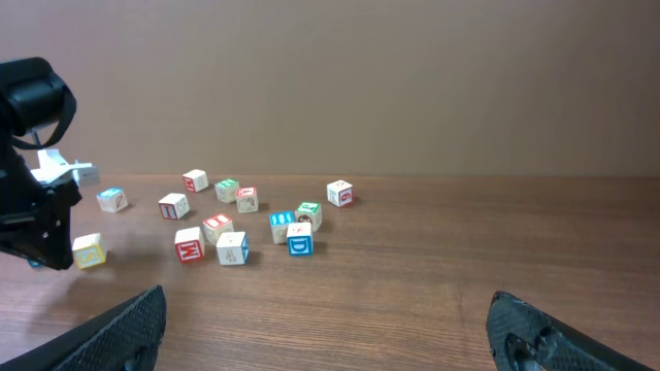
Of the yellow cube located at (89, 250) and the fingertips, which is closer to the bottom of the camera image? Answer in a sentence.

The fingertips are closer to the bottom edge than the yellow cube located at (89, 250).

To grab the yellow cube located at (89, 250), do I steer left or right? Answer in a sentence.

Compared with the jaws, the yellow cube located at (89, 250) is off to the left.

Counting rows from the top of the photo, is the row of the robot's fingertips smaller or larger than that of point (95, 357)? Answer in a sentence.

The row number is smaller for the robot's fingertips.

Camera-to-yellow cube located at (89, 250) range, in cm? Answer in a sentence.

The camera depth at the yellow cube located at (89, 250) is 41.7 cm.

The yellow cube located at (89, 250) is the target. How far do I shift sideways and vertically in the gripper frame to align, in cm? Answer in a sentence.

Aligning the claw with the yellow cube located at (89, 250) in the end effector's frame takes 30.1 cm left and 17.8 cm down.

